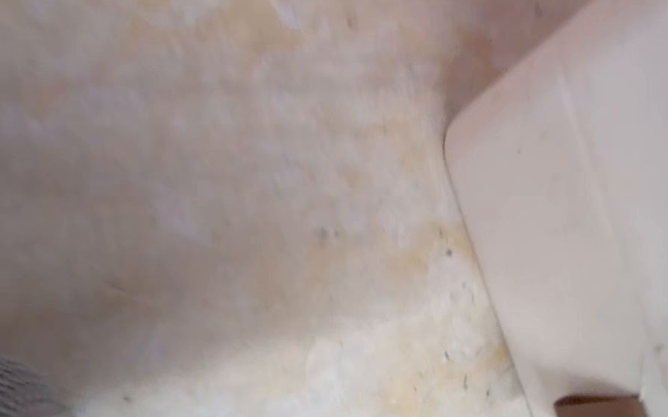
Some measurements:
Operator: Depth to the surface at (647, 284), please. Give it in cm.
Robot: Looks like 14.4 centimetres.
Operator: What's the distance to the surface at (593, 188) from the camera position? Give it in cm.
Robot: Maybe 15.5 centimetres.
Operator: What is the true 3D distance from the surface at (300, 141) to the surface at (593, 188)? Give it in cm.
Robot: Roughly 11.3 centimetres.
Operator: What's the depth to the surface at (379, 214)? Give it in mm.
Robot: Around 214 millimetres.
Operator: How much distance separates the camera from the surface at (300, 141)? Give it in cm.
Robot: Depth: 21.2 centimetres.
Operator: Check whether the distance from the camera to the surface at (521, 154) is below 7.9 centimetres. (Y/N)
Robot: N
